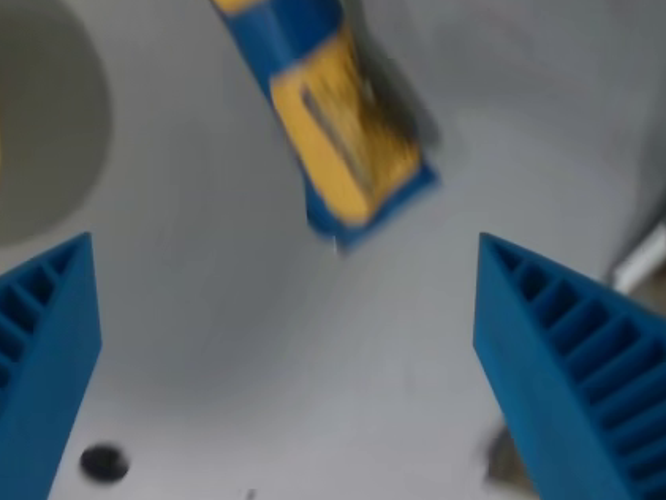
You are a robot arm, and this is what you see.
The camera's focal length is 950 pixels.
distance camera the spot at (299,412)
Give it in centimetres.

34.4 cm.

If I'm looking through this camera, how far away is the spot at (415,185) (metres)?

Looks like 0.291 m.

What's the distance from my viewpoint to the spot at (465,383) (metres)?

Roughly 0.342 m from the viewpoint.

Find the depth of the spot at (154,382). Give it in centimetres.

33.6 cm from the camera.

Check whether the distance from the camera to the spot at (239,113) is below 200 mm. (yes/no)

No

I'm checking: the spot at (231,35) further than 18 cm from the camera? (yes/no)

Yes

